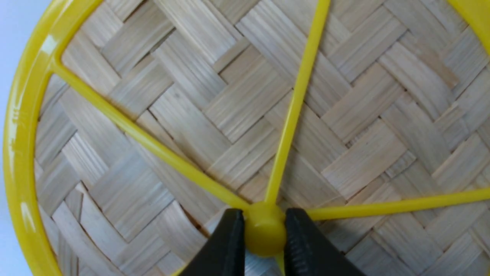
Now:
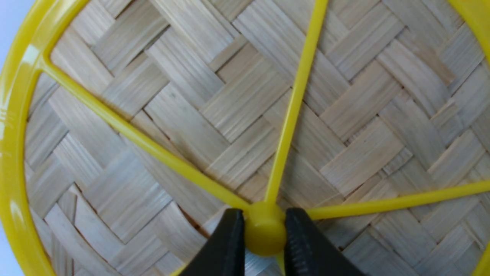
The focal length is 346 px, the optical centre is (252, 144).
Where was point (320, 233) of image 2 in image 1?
on the gripper
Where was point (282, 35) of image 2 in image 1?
moved
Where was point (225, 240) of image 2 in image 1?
on the gripper
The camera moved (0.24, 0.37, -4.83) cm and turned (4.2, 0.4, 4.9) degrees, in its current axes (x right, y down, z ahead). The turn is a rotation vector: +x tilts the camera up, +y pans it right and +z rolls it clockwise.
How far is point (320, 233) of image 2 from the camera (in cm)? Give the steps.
Match in image 1: it moves with the camera, so can't triangulate
Depth by eye ≈ 9.6 cm
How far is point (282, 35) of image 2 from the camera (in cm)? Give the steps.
Match in image 1: it moved, so can't triangulate
Depth by eye ≈ 12.7 cm
